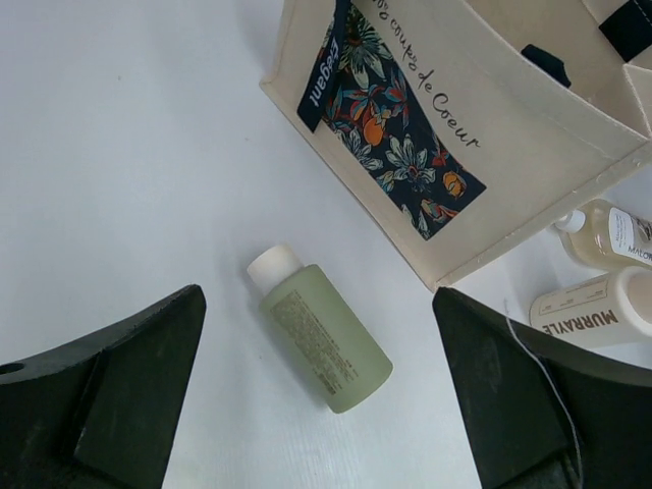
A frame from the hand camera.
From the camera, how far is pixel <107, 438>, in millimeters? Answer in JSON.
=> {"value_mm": 85}
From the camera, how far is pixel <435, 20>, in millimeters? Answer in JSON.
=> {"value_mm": 273}
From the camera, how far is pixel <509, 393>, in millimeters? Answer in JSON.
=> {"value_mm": 92}
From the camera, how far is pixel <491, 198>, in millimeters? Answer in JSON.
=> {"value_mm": 327}
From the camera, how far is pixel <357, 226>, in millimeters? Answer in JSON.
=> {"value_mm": 456}
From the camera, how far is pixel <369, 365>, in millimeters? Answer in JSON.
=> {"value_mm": 334}
